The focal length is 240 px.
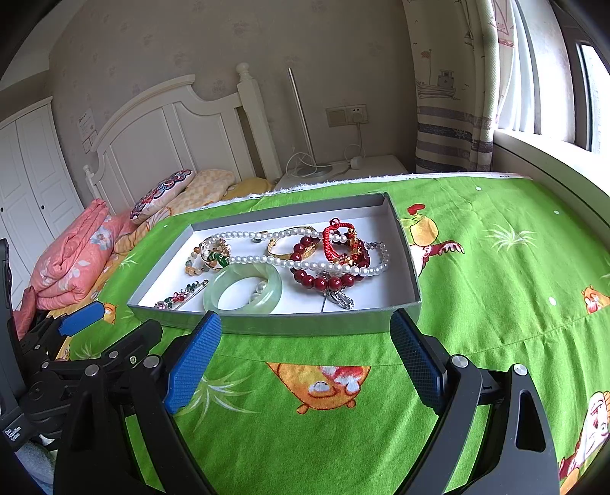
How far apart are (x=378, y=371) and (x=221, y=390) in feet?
0.376

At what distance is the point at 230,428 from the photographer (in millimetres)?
120

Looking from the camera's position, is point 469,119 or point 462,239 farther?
point 469,119

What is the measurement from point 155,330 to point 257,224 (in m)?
0.210

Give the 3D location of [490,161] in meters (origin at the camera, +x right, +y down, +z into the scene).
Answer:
(0.435, -0.215, 0.400)

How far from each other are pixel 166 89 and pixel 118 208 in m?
0.990

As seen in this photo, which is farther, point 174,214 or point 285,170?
point 285,170

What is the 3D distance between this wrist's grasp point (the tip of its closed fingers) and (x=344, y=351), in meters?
0.050

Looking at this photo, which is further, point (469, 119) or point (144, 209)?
point (144, 209)

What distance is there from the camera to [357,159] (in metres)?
0.847

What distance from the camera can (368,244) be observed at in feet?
0.779

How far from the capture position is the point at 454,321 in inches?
5.71

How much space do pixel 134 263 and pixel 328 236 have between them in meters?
0.369

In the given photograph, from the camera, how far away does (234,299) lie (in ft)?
0.725

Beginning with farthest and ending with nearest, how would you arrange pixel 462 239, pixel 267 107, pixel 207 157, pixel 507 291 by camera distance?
pixel 207 157 → pixel 267 107 → pixel 462 239 → pixel 507 291

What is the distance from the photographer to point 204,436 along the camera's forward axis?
115mm

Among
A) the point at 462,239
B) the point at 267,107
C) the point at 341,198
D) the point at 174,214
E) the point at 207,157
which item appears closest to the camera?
the point at 462,239

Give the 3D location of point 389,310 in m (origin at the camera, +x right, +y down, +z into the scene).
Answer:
(0.052, 0.037, 0.140)

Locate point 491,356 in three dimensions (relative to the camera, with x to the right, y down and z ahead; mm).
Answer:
(127, 72, 112)

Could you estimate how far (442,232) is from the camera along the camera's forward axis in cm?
22.9

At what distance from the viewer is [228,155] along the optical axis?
3.334 feet

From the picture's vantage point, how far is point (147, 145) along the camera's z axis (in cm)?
100.1

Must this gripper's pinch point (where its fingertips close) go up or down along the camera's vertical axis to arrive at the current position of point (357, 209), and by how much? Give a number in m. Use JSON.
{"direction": "up", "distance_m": 0.088}

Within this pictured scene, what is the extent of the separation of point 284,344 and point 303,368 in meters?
0.027

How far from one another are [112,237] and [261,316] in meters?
1.191

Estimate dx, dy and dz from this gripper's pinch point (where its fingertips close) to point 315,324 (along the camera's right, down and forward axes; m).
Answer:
(0.005, 0.014, 0.030)

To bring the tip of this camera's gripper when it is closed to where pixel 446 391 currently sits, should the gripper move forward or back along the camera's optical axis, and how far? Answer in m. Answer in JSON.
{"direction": "back", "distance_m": 0.073}
